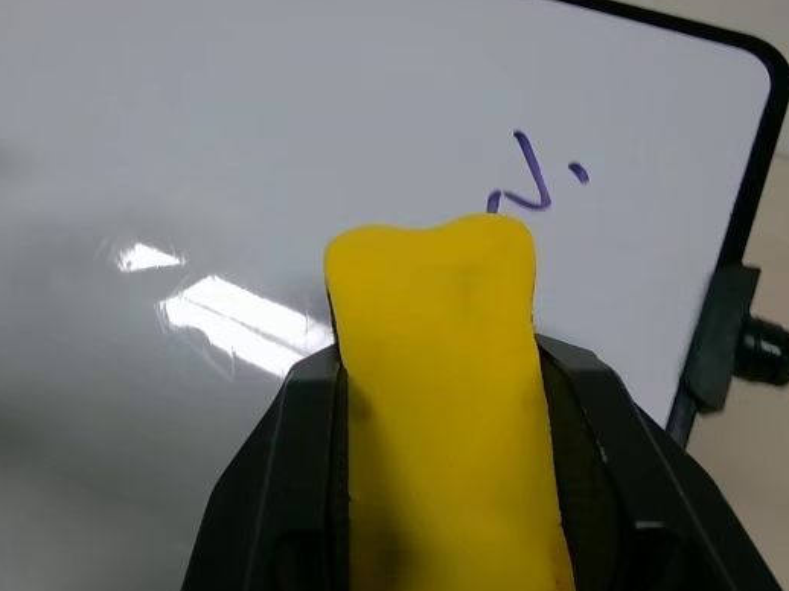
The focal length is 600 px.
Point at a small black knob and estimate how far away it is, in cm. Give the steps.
Position in the image: (766, 351)
Edge pixels: (760, 382), (779, 324)
Span in pixels = sqrt((779 - 760)**2 + (382 - 324)**2) = 61 px
True span ~ 1.4 cm
Distance = focal length * true span / span in pixels = 600 * 1.4 / 61 = 13.8 cm
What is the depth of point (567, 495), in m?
0.08
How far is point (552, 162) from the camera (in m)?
0.17
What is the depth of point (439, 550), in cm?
8.1
